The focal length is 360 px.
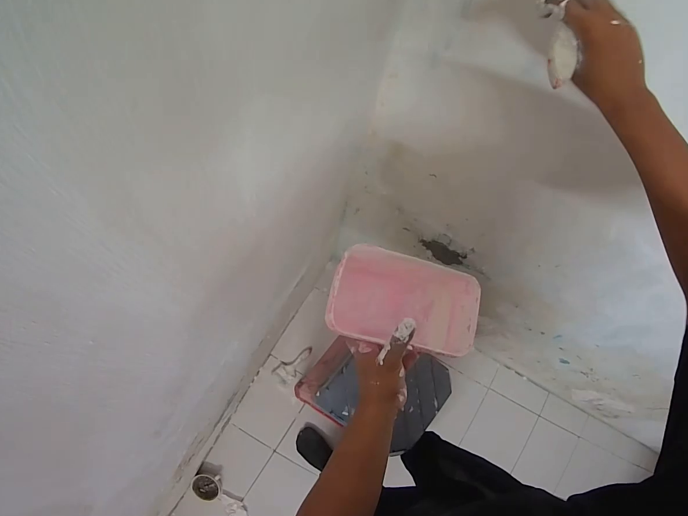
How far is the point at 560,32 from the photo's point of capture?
198mm

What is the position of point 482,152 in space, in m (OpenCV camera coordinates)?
(0.226, -0.173, 0.537)

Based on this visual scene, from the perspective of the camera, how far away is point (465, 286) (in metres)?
0.46

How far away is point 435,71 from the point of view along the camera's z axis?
455mm

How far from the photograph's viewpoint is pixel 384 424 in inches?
15.12

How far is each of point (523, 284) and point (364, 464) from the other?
0.61m

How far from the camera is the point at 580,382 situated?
1.06 m

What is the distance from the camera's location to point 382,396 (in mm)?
382

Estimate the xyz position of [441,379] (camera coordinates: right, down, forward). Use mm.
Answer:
(244, 307, 844)

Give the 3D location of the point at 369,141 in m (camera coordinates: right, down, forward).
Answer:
(0.049, -0.228, 0.671)

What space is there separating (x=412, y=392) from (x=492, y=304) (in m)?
0.36

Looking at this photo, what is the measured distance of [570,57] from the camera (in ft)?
0.65

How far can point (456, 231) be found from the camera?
0.77 m

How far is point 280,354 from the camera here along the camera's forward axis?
1234 millimetres
